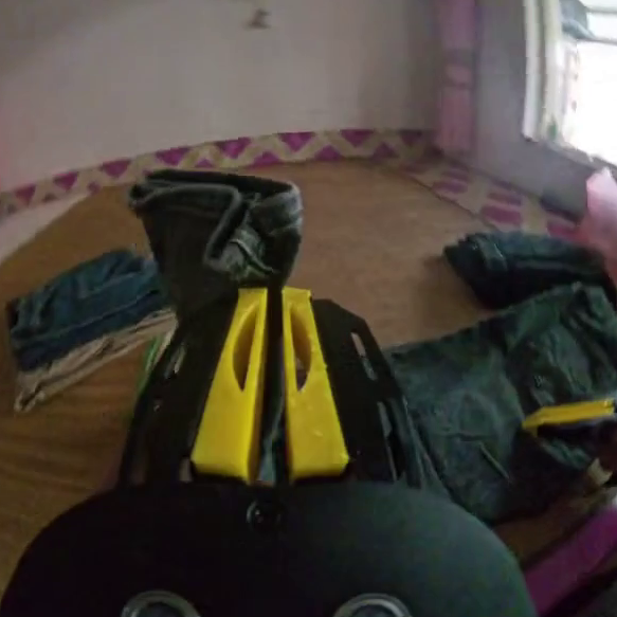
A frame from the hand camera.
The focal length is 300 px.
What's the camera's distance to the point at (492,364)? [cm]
44.4 centimeters
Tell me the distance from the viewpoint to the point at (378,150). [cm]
181.1 centimeters
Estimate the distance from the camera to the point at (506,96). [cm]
116.2 centimeters
